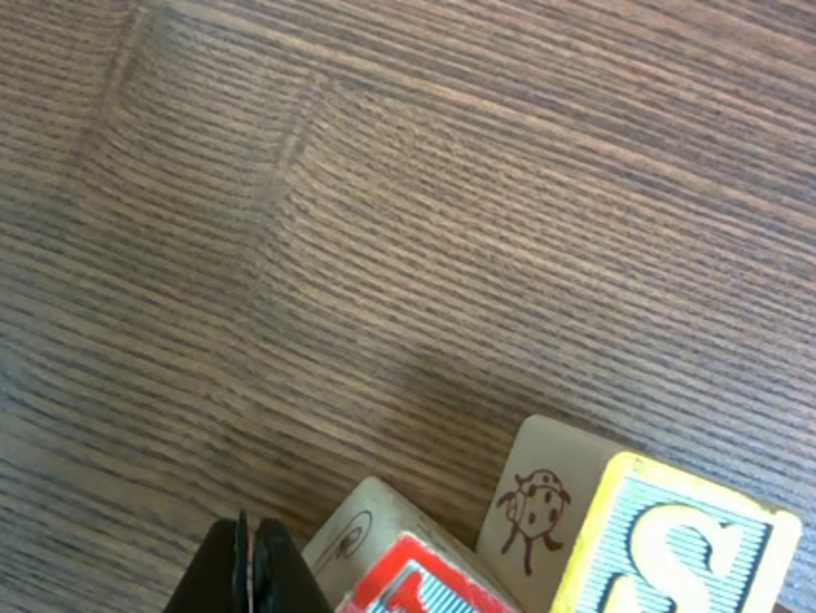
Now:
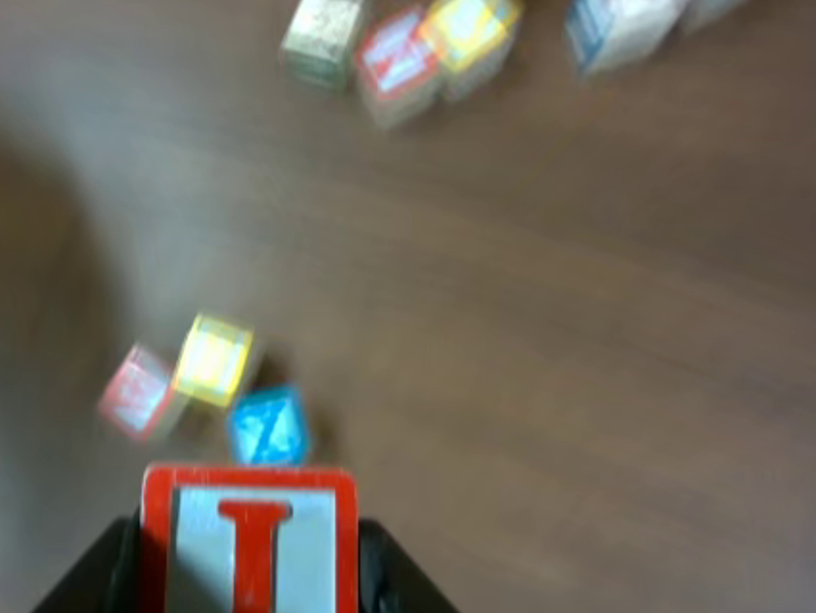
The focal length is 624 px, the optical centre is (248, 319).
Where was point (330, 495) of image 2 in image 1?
moved
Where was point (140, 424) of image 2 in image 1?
out of view
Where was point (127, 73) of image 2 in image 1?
out of view
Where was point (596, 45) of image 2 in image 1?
out of view
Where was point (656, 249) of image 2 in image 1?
out of view
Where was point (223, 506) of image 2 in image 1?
moved
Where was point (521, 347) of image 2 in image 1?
out of view
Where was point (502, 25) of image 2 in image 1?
out of view
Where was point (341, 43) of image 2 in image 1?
out of view
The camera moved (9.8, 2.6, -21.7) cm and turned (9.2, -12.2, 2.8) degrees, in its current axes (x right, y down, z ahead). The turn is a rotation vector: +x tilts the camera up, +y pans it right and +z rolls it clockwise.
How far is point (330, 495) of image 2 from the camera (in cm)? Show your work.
In image 1: it moved, so can't triangulate
Depth ≈ 8.3 cm
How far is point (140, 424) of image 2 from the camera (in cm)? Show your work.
In image 1: out of view, so can't triangulate
Depth ≈ 28.9 cm
